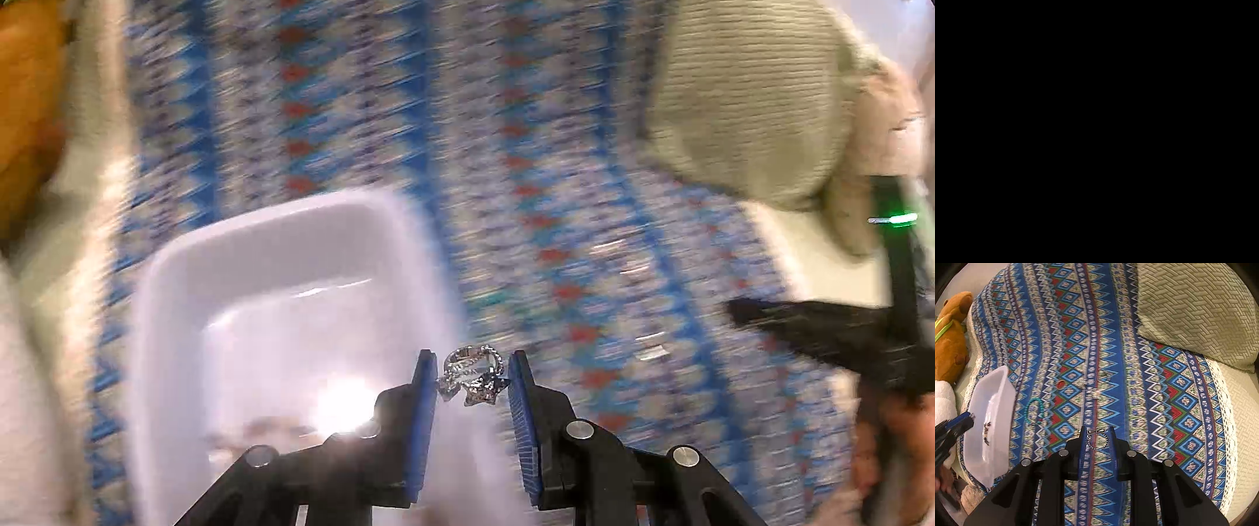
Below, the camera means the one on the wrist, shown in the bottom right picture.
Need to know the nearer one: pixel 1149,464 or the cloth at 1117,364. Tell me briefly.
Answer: pixel 1149,464
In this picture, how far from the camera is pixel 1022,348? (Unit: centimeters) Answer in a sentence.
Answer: It's roughly 30.6 centimeters from the lens.
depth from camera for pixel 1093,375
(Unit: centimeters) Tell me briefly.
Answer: Estimated at 23.7 centimeters.
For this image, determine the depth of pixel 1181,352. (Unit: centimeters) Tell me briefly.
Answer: Roughly 20.2 centimeters from the viewpoint.
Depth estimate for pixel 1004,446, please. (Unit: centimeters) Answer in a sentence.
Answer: It's about 20.3 centimeters away.
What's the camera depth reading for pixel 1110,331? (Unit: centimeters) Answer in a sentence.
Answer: The depth is 26.6 centimeters.
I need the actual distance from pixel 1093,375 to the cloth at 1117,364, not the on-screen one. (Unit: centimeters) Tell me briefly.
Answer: Estimated: 5.1 centimeters.
